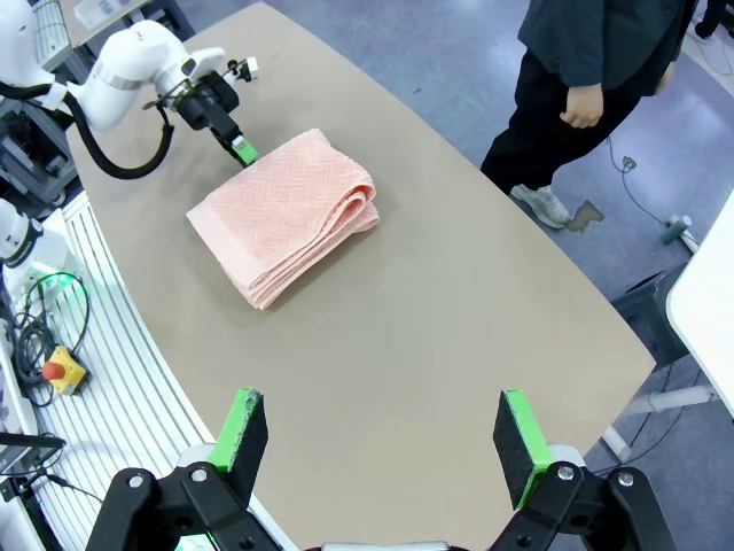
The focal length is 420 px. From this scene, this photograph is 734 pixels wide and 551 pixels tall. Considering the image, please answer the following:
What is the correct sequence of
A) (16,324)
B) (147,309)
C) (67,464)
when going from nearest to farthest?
(147,309), (67,464), (16,324)

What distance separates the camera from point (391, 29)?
204.7 centimetres

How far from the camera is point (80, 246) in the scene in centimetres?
84.1

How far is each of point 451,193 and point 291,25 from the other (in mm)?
576

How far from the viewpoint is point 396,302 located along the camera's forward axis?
0.607 m

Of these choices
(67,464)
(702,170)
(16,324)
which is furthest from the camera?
(702,170)

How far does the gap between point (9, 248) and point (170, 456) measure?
567 millimetres

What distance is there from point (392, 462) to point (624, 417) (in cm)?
131.5

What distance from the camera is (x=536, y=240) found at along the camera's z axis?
63.0 centimetres

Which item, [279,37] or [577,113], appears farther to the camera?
[279,37]

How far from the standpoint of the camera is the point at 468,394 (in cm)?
55.8

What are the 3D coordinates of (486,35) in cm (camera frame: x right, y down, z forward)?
(67.9, -142.3, 202.4)

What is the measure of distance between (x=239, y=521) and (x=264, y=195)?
573 mm

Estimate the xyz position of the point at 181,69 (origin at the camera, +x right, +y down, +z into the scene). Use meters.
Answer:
(-0.284, -0.325, 0.530)

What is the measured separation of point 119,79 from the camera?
45.6 cm

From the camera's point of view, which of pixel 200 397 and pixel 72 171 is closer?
pixel 200 397

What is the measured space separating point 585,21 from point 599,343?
59.9cm

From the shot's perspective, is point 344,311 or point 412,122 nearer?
point 344,311

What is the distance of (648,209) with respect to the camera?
1632mm

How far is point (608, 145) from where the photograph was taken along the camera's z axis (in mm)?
1753

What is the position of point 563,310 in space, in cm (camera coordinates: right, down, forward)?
(30.0, 4.2, 59.0)

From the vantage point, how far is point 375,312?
1.980ft

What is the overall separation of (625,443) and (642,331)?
1.648ft
